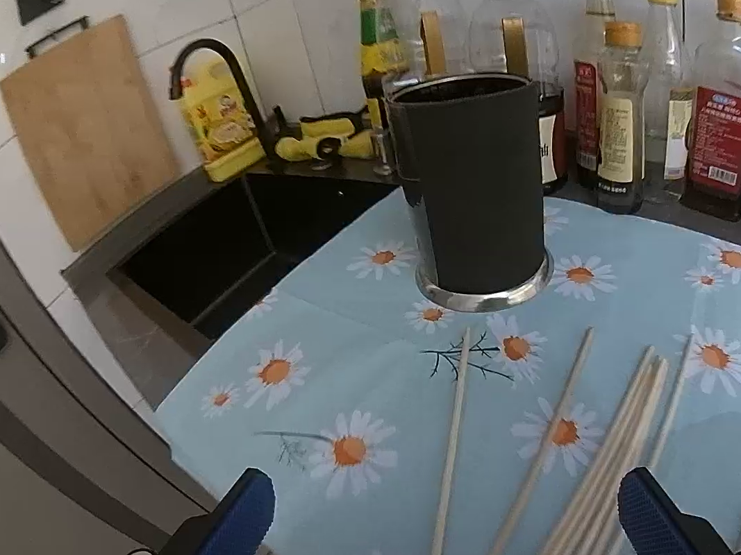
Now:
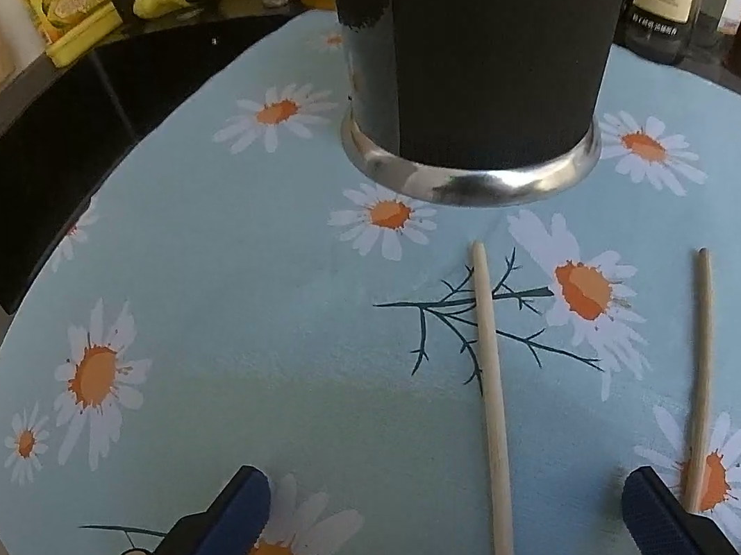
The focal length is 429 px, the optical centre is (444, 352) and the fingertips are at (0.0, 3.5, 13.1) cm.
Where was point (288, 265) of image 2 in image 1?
[383, 333]
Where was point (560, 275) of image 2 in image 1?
[505, 342]
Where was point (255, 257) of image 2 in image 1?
[367, 329]
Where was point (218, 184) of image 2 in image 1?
[350, 294]
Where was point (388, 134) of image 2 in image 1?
[432, 274]
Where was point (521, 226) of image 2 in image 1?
[493, 321]
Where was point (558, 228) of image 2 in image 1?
[511, 322]
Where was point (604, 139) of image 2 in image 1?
[555, 273]
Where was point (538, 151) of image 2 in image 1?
[505, 284]
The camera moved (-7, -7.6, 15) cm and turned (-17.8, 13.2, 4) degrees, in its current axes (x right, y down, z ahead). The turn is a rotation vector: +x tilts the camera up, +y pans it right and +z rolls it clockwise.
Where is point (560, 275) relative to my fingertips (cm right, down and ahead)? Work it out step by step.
In image 1: (505, 342)
Lens distortion: small
Without the rotation = (505, 342) rotated by (17.8, -13.2, -4) degrees = (400, 202)
Parallax in x = 400 − 560 = -160 px
Pixels from centre = 400 − 444 = -44 px
Depth = (focal length × move right − pixels from centre × move ahead) / parallax = (429 × (-7) − (-44) × 15) / (-160) = (-3003 − (-660)) / (-160) = -2343 / (-160) = 14.6 cm
Right of the camera ≈ 4.1 cm
Down from the camera ≈ -2.7 cm
From the fingertips = (right, down, depth) − fingertips = (4.1, -2.7, 14.6) − (0.0, 3.5, 13.1) = (4.1, -6.2, 1.5) cm
Would closing now pinch that exact spot? no
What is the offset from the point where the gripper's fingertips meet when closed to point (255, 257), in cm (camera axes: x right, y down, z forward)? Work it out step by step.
In image 1: (367, 329)
Lens distortion: too large to triangulate
Depth by eye ≈ 14.5 cm
Right of the camera ≈ -7.0 cm
Down from the camera ≈ -3.5 cm
From the fingertips = (right, down, depth) − fingertips = (-7.0, -3.5, 14.5) − (0.0, 3.5, 13.1) = (-7.0, -7.0, 1.4) cm
Would closing now pinch that exact spot? no
